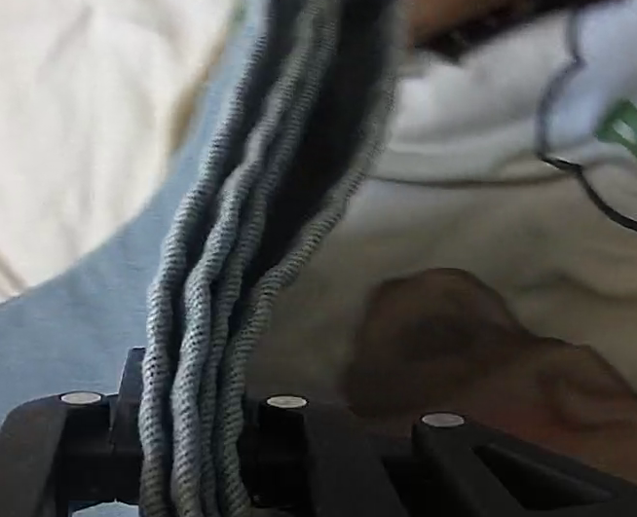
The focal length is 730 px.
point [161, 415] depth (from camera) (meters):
0.09
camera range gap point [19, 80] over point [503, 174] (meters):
0.12
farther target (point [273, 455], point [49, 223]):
point [49, 223]
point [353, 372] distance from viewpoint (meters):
0.31
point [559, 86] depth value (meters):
0.28
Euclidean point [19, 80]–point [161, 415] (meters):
0.38
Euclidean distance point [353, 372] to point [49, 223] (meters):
0.20
